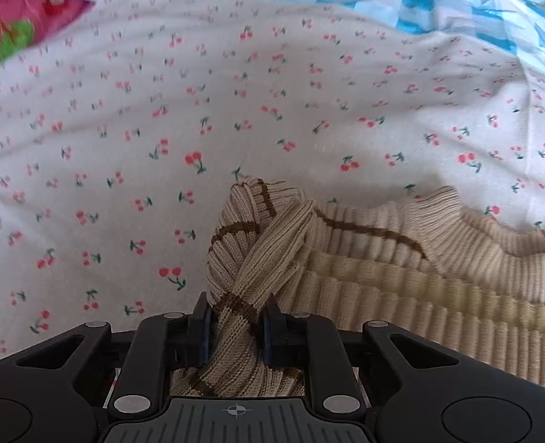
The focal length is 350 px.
Pixel column 379, row 282 lies at roughly eighteen centimetres from the camera.
Looking through the camera, pixel column 385, row 313 is about seventeen centimetres away.
Ranking pixel column 65, row 111 and pixel column 392, row 148 by depth, the farther comes out as pixel column 65, row 111.
Of pixel column 501, row 181 and pixel column 316, row 27, the more distant from the viewpoint is pixel column 316, row 27.
Pixel column 515, row 32 has a depth from the camera of thirty-three centimetres.
The distance from pixel column 501, row 181 to pixel column 385, row 313 is fourteen centimetres.
